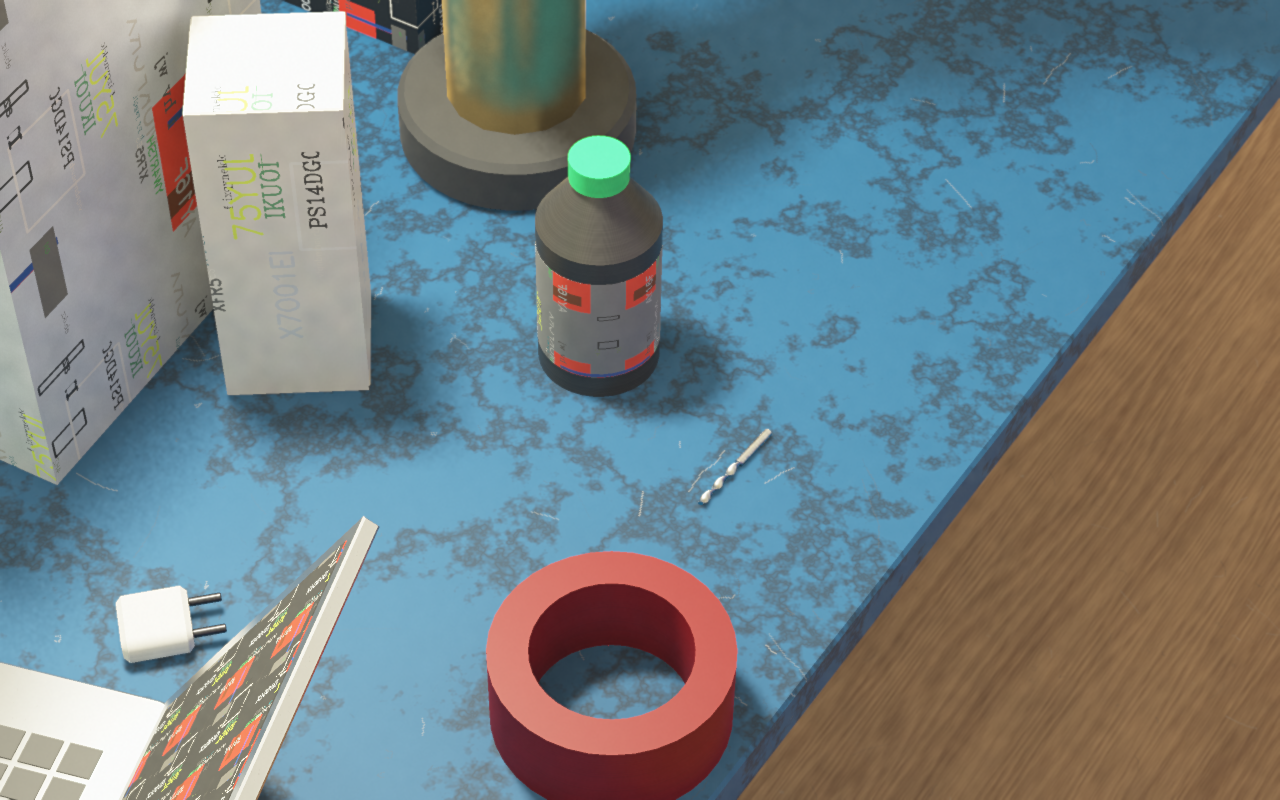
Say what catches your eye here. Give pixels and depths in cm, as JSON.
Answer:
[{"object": "bottle", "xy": [598, 274], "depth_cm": 127.2}]

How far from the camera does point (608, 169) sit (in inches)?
49.25

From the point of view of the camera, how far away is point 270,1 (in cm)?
154.7

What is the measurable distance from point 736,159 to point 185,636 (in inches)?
17.24

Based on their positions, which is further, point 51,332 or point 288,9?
point 288,9

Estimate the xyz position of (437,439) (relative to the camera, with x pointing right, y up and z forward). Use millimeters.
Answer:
(-103, -20, 1318)

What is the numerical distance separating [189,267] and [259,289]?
74 mm

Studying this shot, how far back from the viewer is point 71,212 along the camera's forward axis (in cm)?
121.4

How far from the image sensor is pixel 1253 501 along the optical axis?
7.079ft

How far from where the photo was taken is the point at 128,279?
128.4 centimetres

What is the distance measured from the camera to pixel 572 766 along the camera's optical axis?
1146 mm

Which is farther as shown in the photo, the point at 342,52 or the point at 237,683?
the point at 342,52

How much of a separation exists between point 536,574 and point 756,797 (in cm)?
80.0

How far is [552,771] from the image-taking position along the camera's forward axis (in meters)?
1.16

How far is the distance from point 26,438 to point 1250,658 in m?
1.12

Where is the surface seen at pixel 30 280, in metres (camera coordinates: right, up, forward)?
(-0.283, 0.055, 1.203)

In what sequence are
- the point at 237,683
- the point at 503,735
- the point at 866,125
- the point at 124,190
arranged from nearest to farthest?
the point at 237,683 → the point at 503,735 → the point at 124,190 → the point at 866,125

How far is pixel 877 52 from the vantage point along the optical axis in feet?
5.00
